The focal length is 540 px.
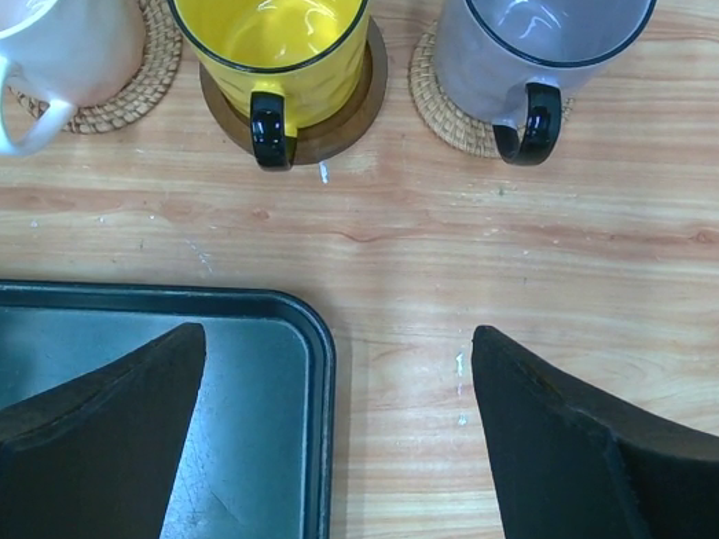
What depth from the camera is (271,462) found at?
30.0 cm

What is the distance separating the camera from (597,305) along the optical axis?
31.2cm

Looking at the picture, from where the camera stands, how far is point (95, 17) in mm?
247

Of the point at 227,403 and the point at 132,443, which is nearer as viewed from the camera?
the point at 132,443

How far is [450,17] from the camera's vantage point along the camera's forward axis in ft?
0.824

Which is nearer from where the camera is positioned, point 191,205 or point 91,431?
point 91,431

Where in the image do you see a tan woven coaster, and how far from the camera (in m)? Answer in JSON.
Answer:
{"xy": [439, 101], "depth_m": 0.313}

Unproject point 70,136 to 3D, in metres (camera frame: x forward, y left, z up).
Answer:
(0.315, 0.171, 0.079)

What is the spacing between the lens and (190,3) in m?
0.242

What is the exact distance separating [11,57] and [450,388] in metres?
0.272

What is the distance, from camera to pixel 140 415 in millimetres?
106

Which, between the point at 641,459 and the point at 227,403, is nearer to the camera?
the point at 641,459

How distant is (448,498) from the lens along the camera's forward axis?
11.87 inches

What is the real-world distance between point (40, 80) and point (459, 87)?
0.210m

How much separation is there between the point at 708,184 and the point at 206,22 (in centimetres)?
30.0

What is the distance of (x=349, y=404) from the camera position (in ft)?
1.000

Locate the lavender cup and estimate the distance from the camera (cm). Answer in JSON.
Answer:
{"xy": [549, 19], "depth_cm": 30.4}

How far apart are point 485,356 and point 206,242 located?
217mm

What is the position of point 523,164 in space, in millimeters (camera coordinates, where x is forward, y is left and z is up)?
(253, -77, 50)
